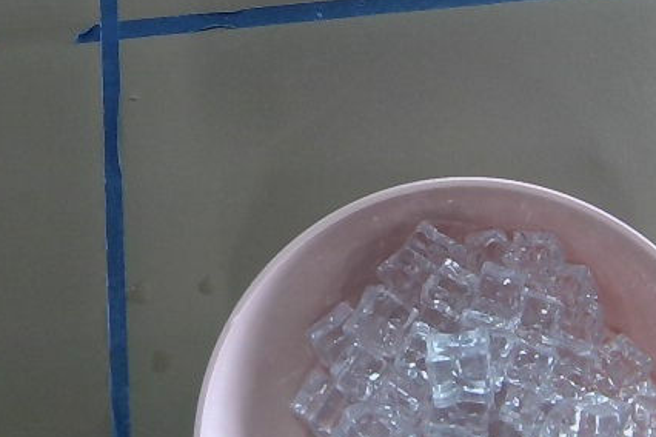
[INFO] the ice at (381,319)_width (cm): 2.4
